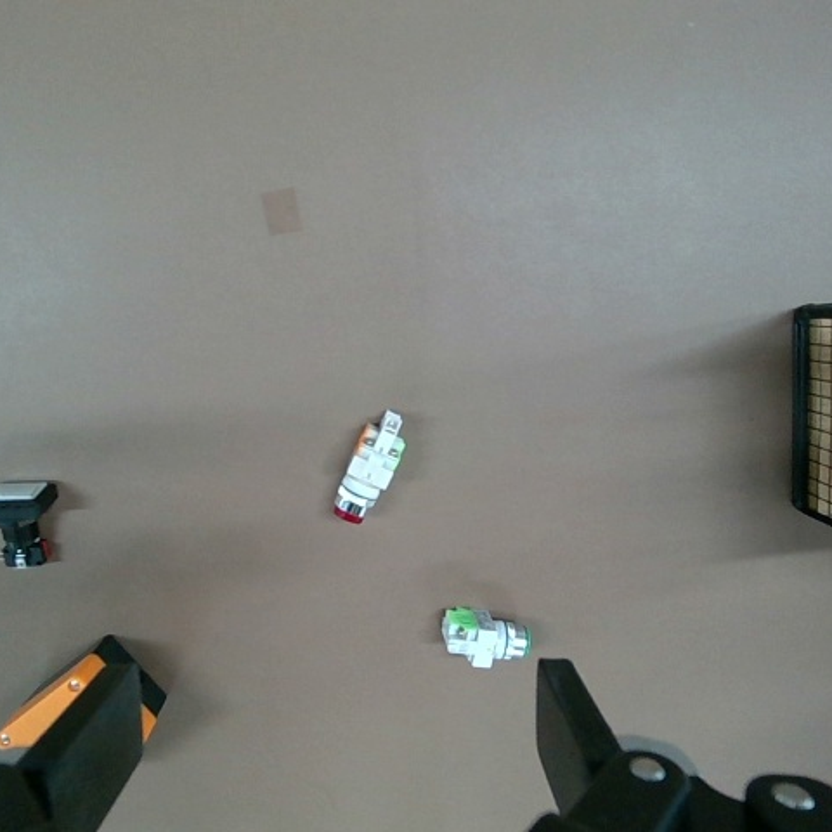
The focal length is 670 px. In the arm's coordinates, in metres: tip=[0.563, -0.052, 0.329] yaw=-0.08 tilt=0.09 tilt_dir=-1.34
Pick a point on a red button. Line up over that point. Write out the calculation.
Red button: at (371, 468)
Spot straight below the gripper: (358, 428)
Offset right in the picture ≈ 0.010 m
Offset up in the picture ≈ -0.021 m
Picture right, in the arm's axes = (cos(yaw), sin(yaw)) = (cos(-0.08), sin(-0.08)) = (0.997, -0.080)
Picture up, in the arm's axes = (-sin(yaw), cos(yaw)) = (0.080, 0.997)
Move = offset right × picture right + offset up × picture up = 0.010 × (0.997, -0.080) + (-0.021) × (0.080, 0.997) = (0.008, -0.022) m
New position = tip + move = (0.563, -0.052) + (0.008, -0.022) = (0.571, -0.074) m
Distance to move = √(0.008² + (-0.022)²) = 0.023 m
Lined up already (within 0.02 m)? 0.023 ≥ 0.02, so no
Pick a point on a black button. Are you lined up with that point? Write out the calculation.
Black button: at (13, 519)
Spot straight below the gripper: (358, 428)
Offset right in the picture ≈ -0.240 m
Offset up in the picture ≈ -0.052 m
Picture right, in the arm's axes = (cos(yaw), sin(yaw)) = (cos(-0.08), sin(-0.08)) = (0.997, -0.080)
Picture up, in the arm's axes = (-sin(yaw), cos(yaw)) = (0.080, 0.997)
Move = offset right × picture right + offset up × picture up = -0.240 × (0.997, -0.080) + (-0.052) × (0.080, 0.997) = (-0.243, -0.033) m
New position = tip + move = (0.563, -0.052) + (-0.243, -0.033) = (0.320, -0.085) m
Distance to move = √((-0.243)² + (-0.033)²) = 0.245 m
Lined up (within 0.02 m)? 0.245 ≥ 0.02, so no
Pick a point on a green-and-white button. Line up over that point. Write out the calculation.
Green-and-white button: at (484, 637)
Spot straight below the gripper: (358, 428)
Offset right in the picture ≈ 0.089 m
Offset up in the picture ≈ -0.149 m
Picture right, in the arm's axes = (cos(yaw), sin(yaw)) = (cos(-0.08), sin(-0.08)) = (0.997, -0.080)
Picture up, in the arm's axes = (-sin(yaw), cos(yaw)) = (0.080, 0.997)
Move = offset right × picture right + offset up × picture up = 0.089 × (0.997, -0.080) + (-0.149) × (0.080, 0.997) = (0.077, -0.156) m
New position = tip + move = (0.563, -0.052) + (0.077, -0.156) = (0.640, -0.208) m
Distance to move = √(0.077² + (-0.156)²) = 0.174 m
Lined up already (within 0.02 m)? 0.174 ≥ 0.02, so no
